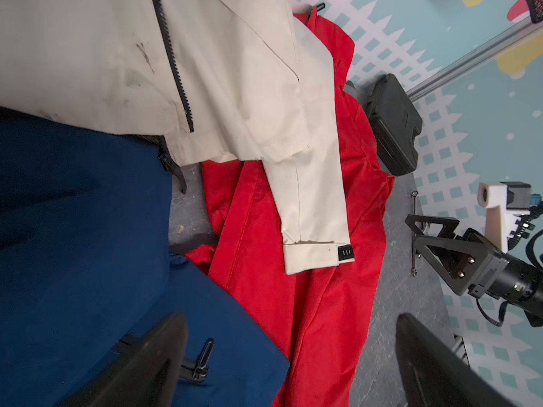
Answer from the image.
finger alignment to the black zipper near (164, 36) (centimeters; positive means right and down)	(-12, -12)
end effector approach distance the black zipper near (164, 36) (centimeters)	19
